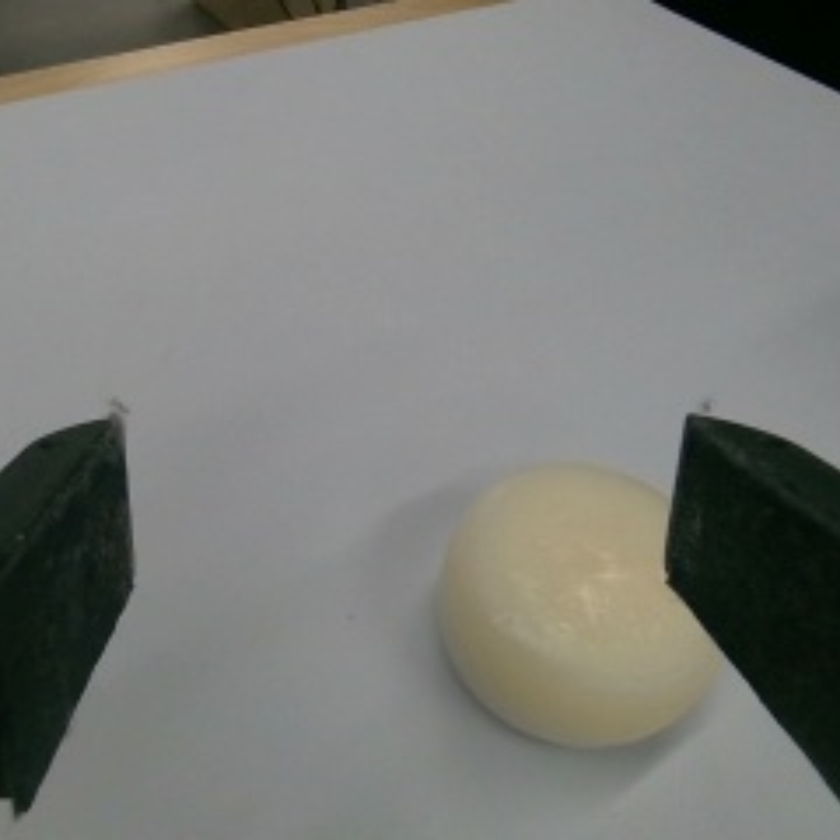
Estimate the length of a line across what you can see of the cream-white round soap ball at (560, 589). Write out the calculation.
Actual size ≈ 6.4 cm
Edge pixels: (521, 473), (614, 745)
Size in the image = √((614 - 521)² + (745 - 473)²) = 287 px
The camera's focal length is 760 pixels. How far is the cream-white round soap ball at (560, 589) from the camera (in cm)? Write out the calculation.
Depth = focal length × actual size / size in the image = 760 × 6.4 / 287 = 16.9 cm
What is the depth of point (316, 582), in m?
0.205
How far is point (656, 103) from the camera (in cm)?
40.1
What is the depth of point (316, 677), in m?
0.188
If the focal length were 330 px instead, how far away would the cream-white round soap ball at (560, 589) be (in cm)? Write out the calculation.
Depth = focal length × actual size / size in the image = 330 × 6.4 / 287 = 7.4 cm
